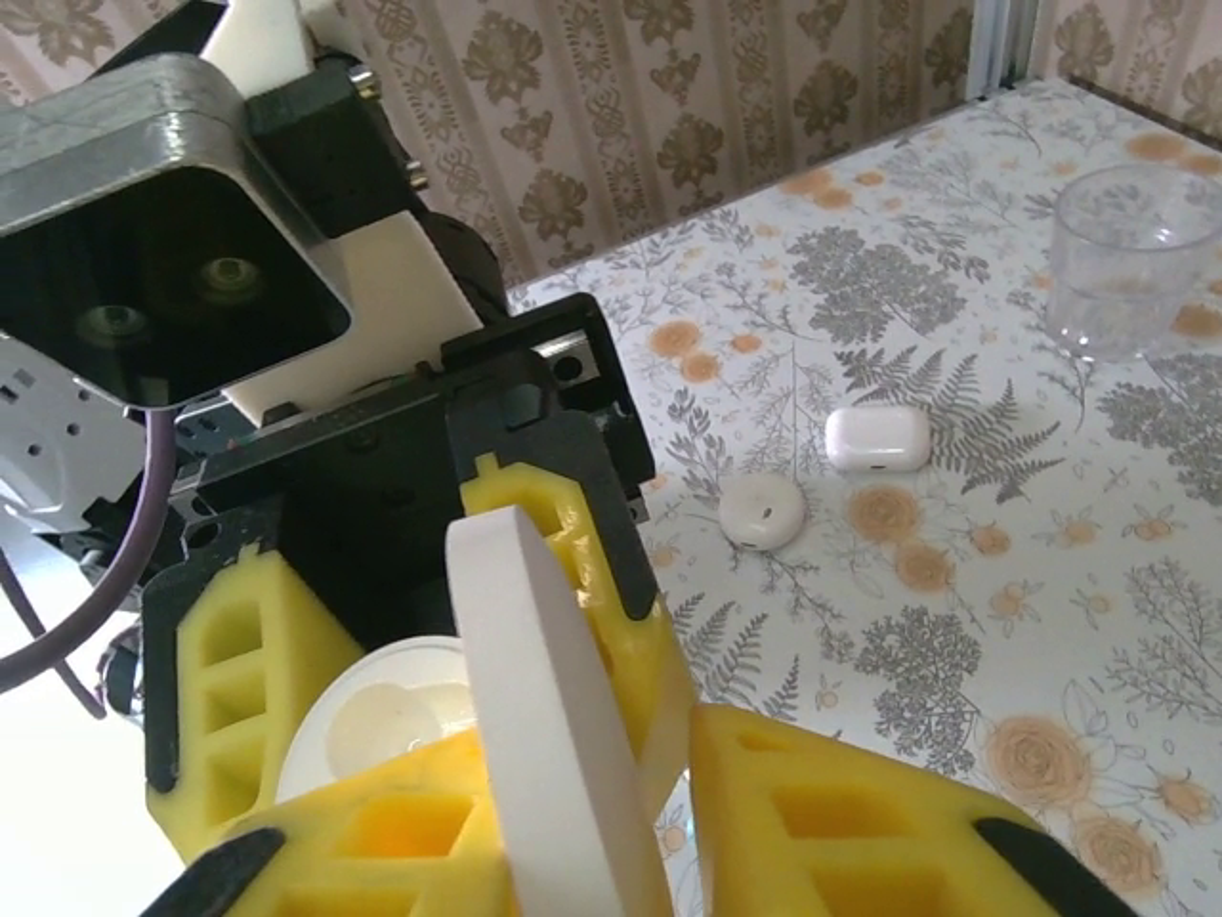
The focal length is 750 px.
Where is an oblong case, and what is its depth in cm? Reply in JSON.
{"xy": [879, 436], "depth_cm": 43.7}
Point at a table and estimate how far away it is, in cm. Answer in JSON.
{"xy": [993, 633], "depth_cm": 36.8}
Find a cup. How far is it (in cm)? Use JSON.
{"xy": [1127, 260], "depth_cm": 39.2}
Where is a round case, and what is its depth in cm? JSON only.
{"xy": [764, 509], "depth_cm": 42.5}
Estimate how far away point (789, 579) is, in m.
0.415
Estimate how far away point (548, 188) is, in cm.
69.7
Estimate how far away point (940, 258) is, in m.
0.554
